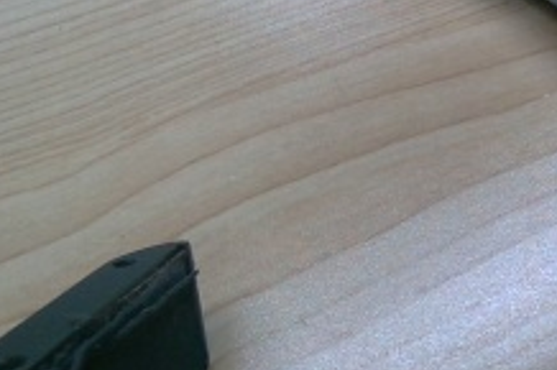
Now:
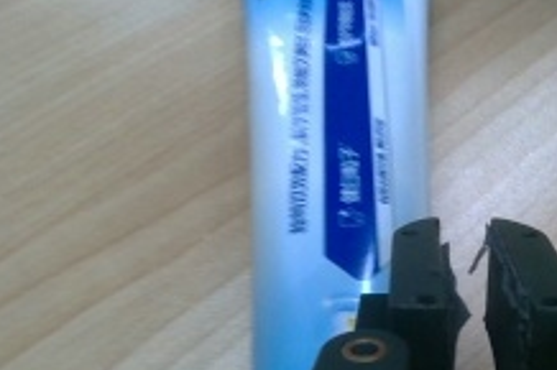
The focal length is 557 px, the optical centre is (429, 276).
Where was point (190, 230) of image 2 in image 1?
[527, 86]
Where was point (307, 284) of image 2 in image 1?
moved
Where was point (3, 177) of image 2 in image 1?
out of view
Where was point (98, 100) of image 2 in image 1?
out of view
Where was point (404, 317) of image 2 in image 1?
on the gripper
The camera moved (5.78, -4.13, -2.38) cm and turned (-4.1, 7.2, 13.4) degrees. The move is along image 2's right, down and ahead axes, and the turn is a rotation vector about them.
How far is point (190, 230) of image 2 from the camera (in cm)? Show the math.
Match in image 1: (527, 86)
Lens distortion: small
With the camera's turn undone = (527, 86) rotated by (4.1, -7.2, -13.4) degrees = (406, 33)
Parallax in x = 406 - 190 = 216 px
Pixels from centre = 406 - 429 = -23 px
Depth = (focal length * move right - pixels from centre * move ahead) / parallax = (557 * 5.78 - (-23) * (-2.38)) / 216 = (3219.46 - 54.74) / 216 = 3164.72 / 216 = 14.7 cm
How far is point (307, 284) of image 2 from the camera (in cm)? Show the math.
Match in image 1: it moved, so can't triangulate
Depth ~ 10.8 cm
